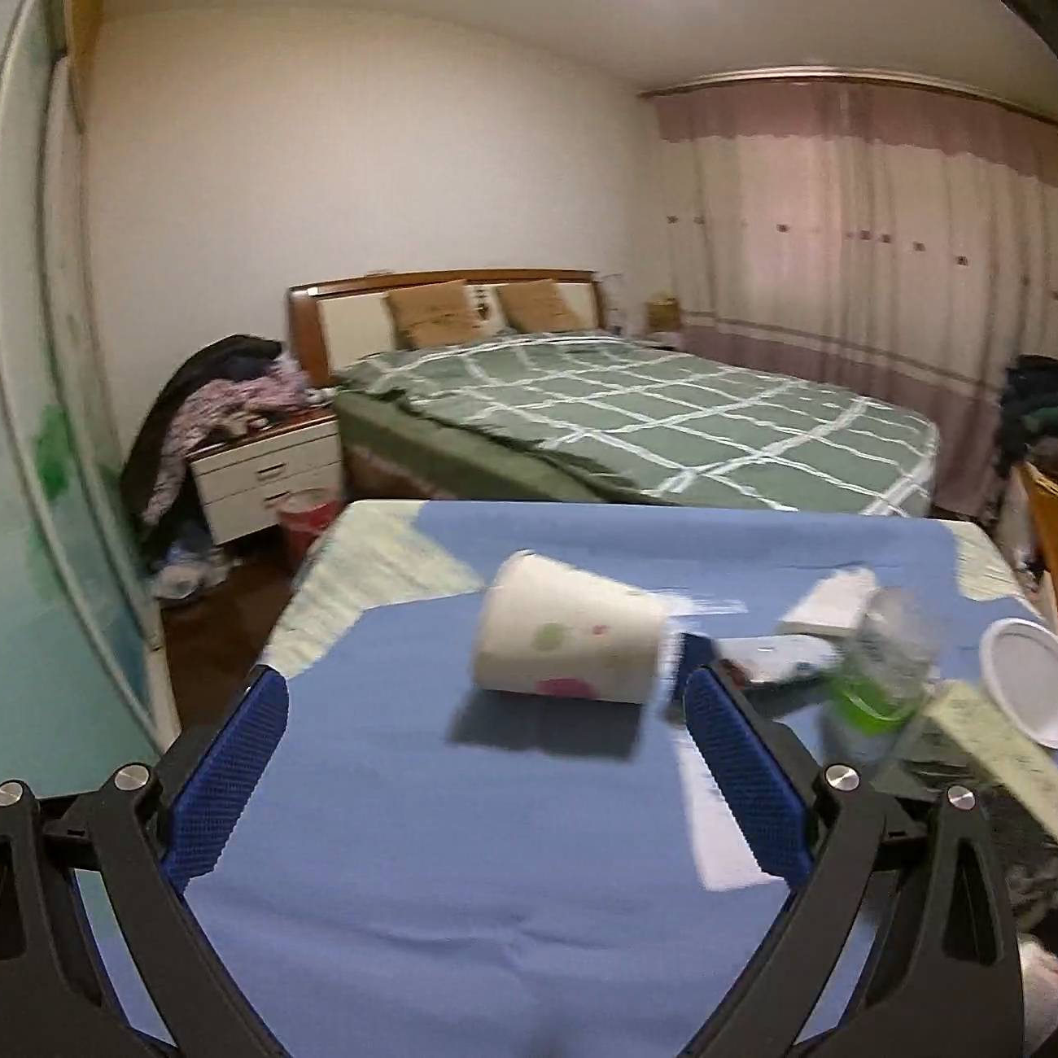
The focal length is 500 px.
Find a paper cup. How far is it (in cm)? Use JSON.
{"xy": [563, 630], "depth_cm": 22.2}
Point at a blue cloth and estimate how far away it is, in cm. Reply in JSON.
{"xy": [413, 887], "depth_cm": 15.9}
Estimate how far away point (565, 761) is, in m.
0.212
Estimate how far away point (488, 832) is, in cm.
18.1
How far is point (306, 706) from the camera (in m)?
0.248
